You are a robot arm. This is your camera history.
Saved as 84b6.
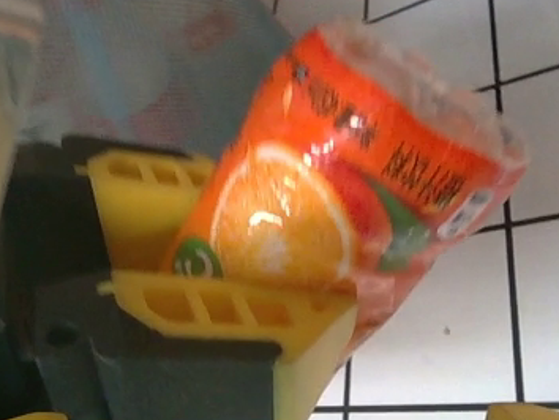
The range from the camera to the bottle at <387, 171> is 129 mm.
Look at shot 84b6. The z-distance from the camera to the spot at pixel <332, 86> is 130 mm.
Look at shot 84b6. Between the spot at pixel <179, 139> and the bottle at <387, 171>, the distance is 267 mm.
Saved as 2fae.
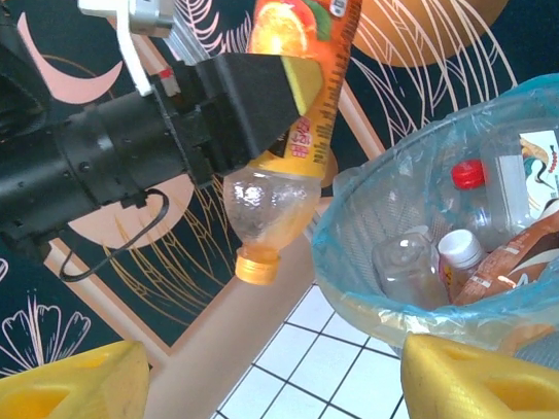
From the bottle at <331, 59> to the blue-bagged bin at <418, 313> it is 162 mm.
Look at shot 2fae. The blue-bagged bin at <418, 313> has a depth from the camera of 243 mm.
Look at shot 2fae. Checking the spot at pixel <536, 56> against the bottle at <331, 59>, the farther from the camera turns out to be the spot at pixel <536, 56>.
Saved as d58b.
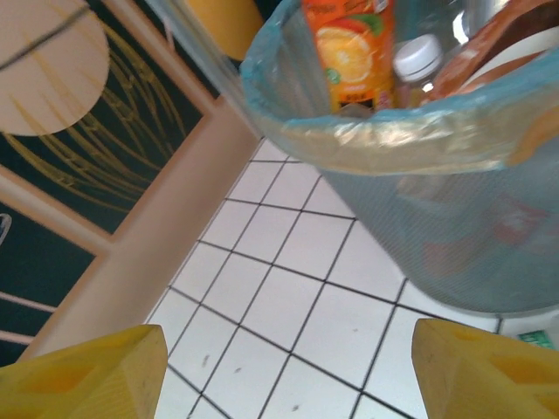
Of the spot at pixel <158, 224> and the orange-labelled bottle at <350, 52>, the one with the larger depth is the spot at pixel <158, 224>.
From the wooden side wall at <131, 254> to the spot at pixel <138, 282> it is 60 mm.
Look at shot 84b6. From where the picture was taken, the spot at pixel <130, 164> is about 177 mm away.
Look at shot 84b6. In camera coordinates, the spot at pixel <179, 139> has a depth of 380 mm.
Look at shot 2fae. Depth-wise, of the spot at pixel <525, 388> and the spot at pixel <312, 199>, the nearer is the spot at pixel <525, 388>.
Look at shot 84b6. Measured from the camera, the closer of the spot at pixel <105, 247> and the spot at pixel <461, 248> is the spot at pixel <105, 247>.
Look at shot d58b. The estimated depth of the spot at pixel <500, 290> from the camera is 283 mm.
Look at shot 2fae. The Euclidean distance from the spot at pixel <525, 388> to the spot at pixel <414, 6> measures 502 mm.
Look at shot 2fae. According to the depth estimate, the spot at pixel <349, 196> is 421 mm from the camera.
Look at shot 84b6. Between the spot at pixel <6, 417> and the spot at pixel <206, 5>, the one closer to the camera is the spot at pixel <6, 417>.
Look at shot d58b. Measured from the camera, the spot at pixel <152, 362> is 85 mm away.
